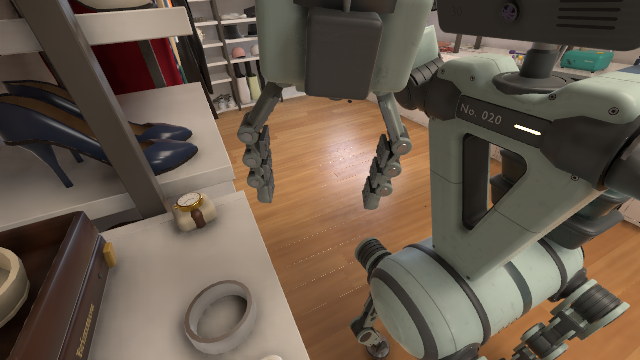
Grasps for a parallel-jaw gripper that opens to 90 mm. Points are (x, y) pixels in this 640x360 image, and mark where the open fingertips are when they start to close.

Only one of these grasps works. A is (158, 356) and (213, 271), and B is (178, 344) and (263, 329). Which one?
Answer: B

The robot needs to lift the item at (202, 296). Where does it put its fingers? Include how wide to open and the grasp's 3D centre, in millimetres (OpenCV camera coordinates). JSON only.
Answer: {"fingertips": [[177, 349], [262, 291]], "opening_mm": 84, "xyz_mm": [-91, 131, 251]}

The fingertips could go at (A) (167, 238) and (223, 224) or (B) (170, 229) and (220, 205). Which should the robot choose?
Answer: B

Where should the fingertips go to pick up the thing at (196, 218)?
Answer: [[169, 228], [222, 206]]

